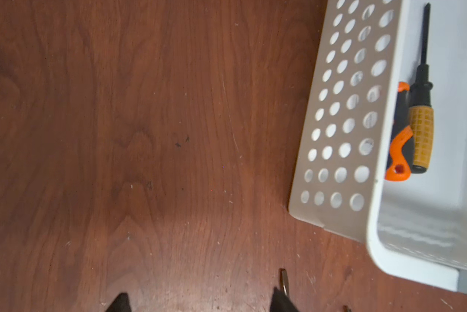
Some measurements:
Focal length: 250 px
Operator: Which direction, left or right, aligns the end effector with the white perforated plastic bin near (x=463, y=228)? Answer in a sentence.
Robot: The side of the gripper that the white perforated plastic bin near (x=463, y=228) is on is the right.
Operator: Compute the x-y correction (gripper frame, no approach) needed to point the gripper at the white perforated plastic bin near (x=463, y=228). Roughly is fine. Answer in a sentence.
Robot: It's 25 centimeters to the right and 8 centimeters down in the gripper's frame.
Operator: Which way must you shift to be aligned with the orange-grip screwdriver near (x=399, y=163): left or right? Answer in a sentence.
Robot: Relative to the end effector, the orange-grip screwdriver near (x=399, y=163) falls on the right.
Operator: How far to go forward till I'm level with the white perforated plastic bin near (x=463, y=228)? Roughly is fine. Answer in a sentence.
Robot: In the gripper's forward direction, the gap from the tips to the white perforated plastic bin near (x=463, y=228) measures 12 centimeters.
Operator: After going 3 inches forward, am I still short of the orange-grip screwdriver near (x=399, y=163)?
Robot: yes
